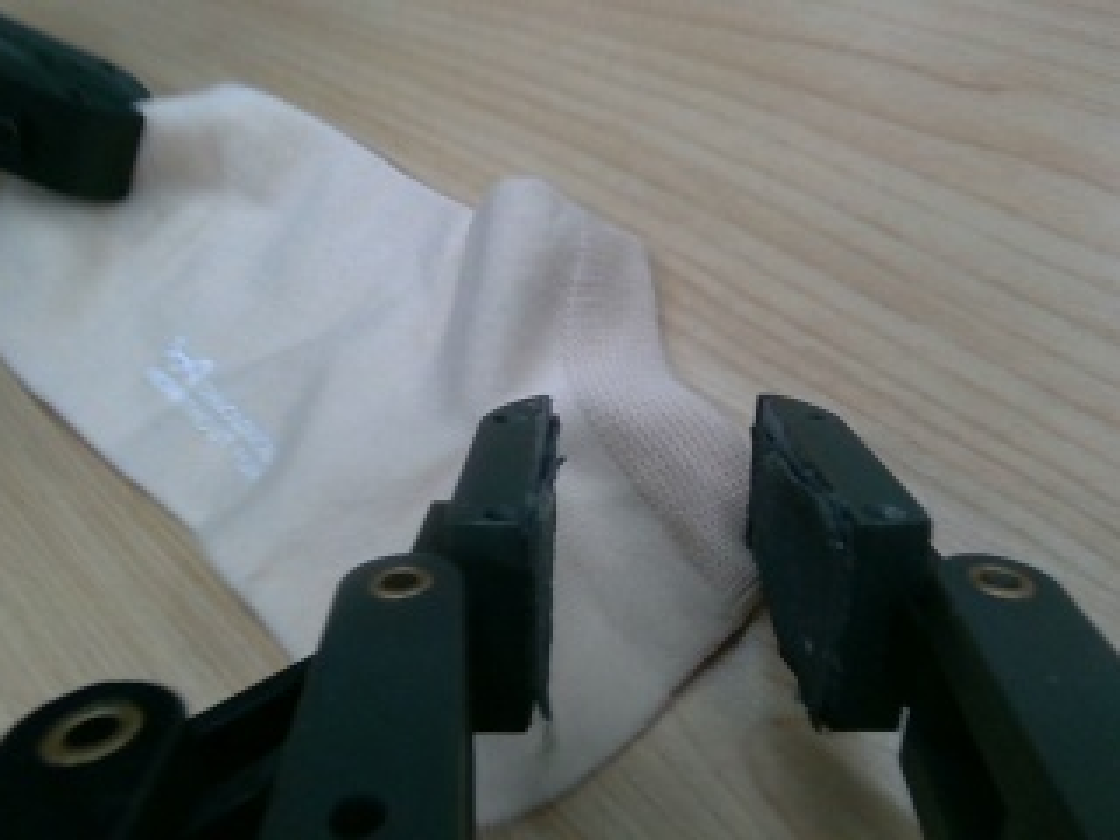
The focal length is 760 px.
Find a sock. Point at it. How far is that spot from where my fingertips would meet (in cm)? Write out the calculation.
Where the fingertips would meet: at (653, 463), depth ≈ 11.2 cm
Sock: at (271, 323), depth ≈ 15.2 cm
Forward = object depth − fingertip depth = 15.2 − 11.2 = 4.0 cm
Right of the fingertips ≈ -7.4 cm
Down from the fingertips ≈ -2.6 cm
Distance = √(forward² + right² + down²) = √(4.0² + (-7.4)² + (-2.6)²) = 8.8 cm
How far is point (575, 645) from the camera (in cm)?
10.8
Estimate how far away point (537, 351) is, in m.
0.12
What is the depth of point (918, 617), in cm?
6.8
